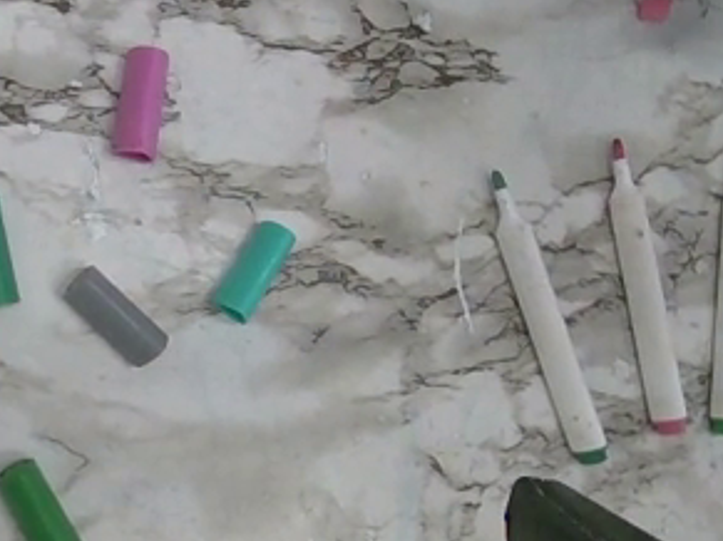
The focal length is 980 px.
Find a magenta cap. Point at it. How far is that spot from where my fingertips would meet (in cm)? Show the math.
Where the fingertips would meet: at (222, 501), depth: about 14.9 cm
Magenta cap: at (137, 132), depth: about 27.0 cm
Ahead = object depth - fingertip depth = 27.0 - 14.9 = 12.1 cm
Right of the fingertips: about -2.9 cm
Down from the fingertips: about -8.7 cm
Total distance = sqrt(ahead^2 + right^2 + down^2) = sqrt(12.1^2 + (-2.9)^2 + (-8.7)^2) = 15.2 cm
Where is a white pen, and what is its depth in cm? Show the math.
Pixel: (518, 244)
Opposite edges: (493, 172), (593, 463)
Size in the image = sqrt((593 - 493)^2 + (463 - 172)^2) = 308 px
Real size: about 11.0 cm
Depth = focal length * real size / size in the image = 980 * 11.0 / 308 = 35.0 cm
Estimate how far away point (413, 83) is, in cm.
31.8
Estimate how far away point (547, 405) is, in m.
0.351
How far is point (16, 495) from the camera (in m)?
0.264
